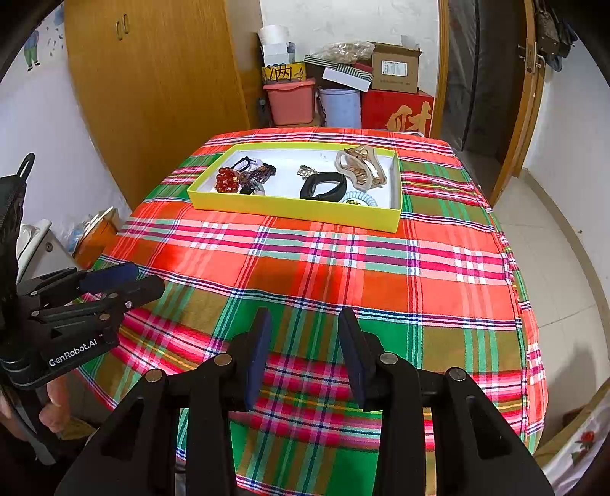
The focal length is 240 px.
I'd like the distance from the camera to the point at <150, 398>. Use centimeters. -> 5.3
I'd like the distance from the camera to the point at <117, 311>. Use centimeters. -> 11.1
I'd like the distance from the camera to the point at <371, 308>. Use centimeters. -> 19.7
